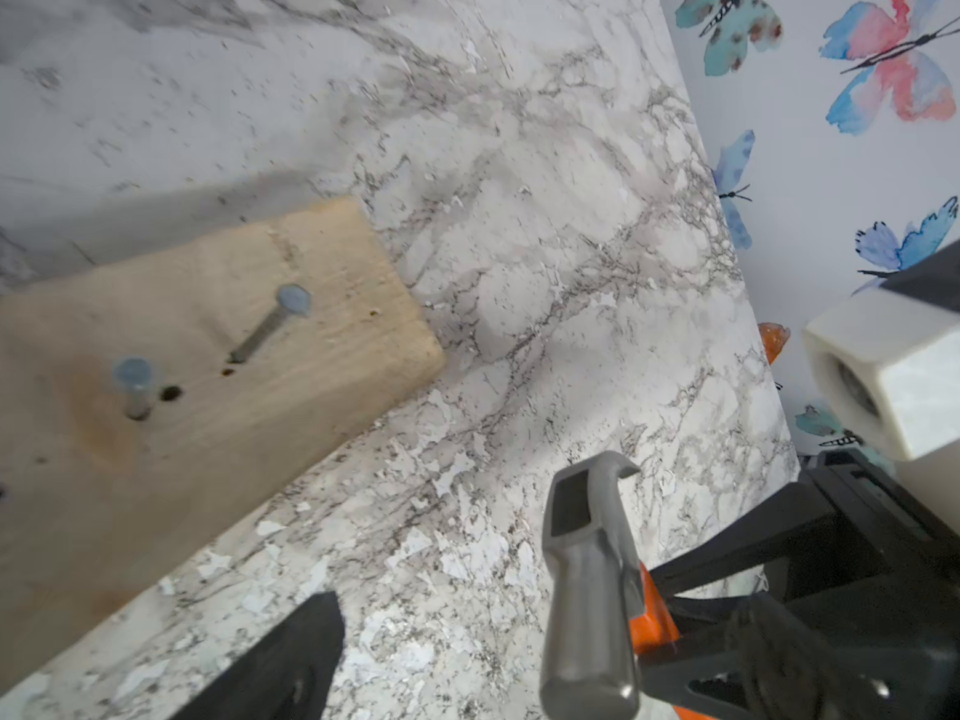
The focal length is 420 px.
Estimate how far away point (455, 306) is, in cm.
24.5
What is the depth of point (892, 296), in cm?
9.5
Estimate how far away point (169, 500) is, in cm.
12.2
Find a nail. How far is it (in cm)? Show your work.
Location: (133, 370)
Edges: (132, 357), (132, 418)
Span in the image = 418 - 357 = 61 px
Actual span ~ 1.7 cm
Depth = focal length * actual span / span in the image = 420 * 1.7 / 61 = 11.7 cm
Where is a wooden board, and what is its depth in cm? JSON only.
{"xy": [121, 493], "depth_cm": 11.6}
